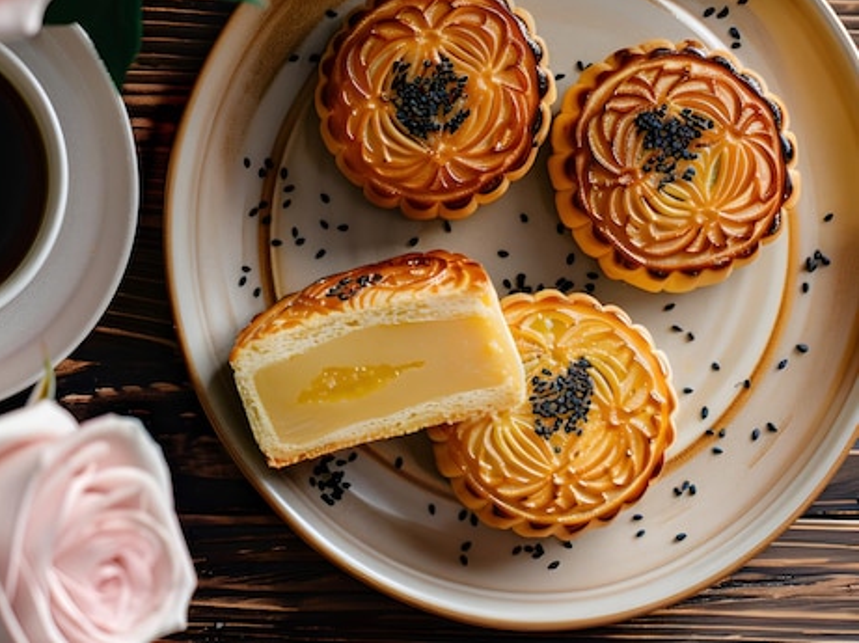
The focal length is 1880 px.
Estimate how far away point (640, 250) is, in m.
0.593
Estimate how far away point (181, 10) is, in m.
0.590
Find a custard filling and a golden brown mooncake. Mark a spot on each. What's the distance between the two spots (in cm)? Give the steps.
Custard filling: at (382, 373), depth ≈ 58.0 cm
Golden brown mooncake: at (375, 355), depth ≈ 58.0 cm
Difference across the image ≈ 0.6 cm
Depth difference = 58.0 - 58.0 = 0.0 cm
Total distance = sqrt(difference across the image^2 + depth difference^2) = sqrt(0.6^2 + 0.0^2) = 0.6 cm
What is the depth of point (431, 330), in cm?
57.6
